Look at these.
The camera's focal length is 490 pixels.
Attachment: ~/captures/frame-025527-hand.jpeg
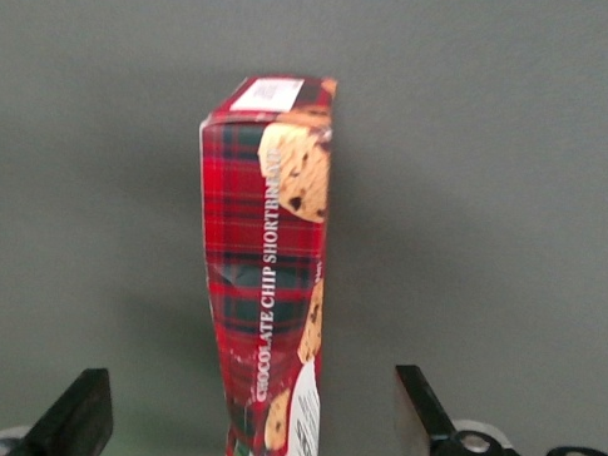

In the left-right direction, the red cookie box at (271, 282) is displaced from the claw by 0.8 cm to the right.
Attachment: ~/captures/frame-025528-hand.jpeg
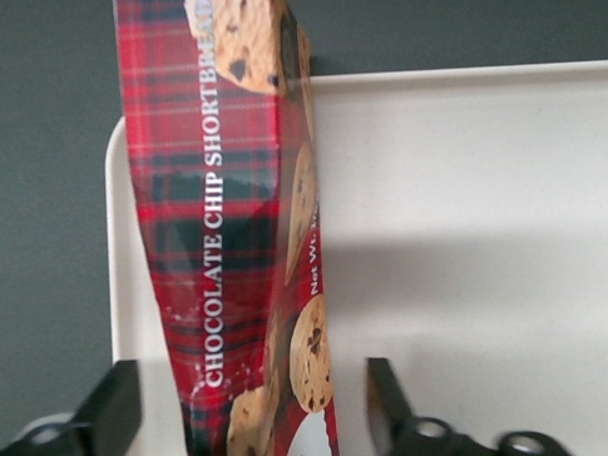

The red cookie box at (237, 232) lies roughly 6.7 cm from the fingertips.
